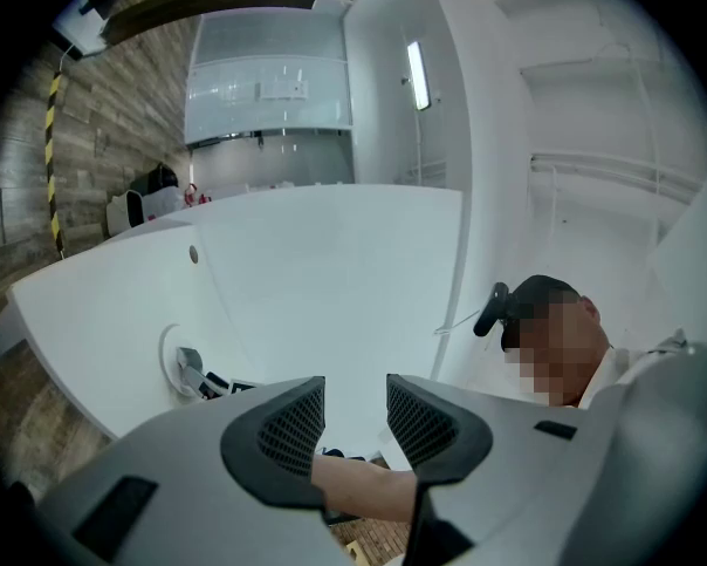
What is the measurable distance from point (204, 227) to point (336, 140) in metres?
2.831

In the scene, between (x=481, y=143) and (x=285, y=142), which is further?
(x=285, y=142)

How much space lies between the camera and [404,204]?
0.878 meters

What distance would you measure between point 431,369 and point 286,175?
323.8 cm

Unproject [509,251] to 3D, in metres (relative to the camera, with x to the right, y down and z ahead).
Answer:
(1.654, -0.346, 1.494)

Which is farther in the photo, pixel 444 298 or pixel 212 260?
pixel 444 298

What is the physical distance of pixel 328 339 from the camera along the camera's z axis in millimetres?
962

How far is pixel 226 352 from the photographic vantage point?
58.8 centimetres

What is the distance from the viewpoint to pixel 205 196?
60.30 inches

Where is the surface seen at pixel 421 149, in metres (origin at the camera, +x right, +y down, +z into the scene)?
(0.991, -1.976, 2.152)

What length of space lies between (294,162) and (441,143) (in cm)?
213.8

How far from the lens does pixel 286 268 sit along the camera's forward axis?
2.446 feet

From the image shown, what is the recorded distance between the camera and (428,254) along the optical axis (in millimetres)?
1070

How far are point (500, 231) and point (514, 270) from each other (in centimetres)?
73.1

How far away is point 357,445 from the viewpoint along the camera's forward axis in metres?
1.680

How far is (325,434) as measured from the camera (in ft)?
4.311

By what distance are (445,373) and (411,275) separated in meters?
1.415

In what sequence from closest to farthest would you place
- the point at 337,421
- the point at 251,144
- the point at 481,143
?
1. the point at 481,143
2. the point at 337,421
3. the point at 251,144

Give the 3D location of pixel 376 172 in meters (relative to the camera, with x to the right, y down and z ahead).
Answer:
(0.365, -1.815, 2.634)

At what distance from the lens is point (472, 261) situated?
4.006ft

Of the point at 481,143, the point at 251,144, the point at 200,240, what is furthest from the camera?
the point at 251,144

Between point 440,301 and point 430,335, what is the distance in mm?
319

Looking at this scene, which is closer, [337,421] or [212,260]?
[212,260]
